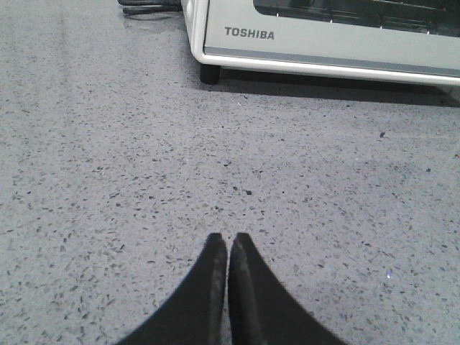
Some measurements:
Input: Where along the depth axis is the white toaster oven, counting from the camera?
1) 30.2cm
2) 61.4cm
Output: 1
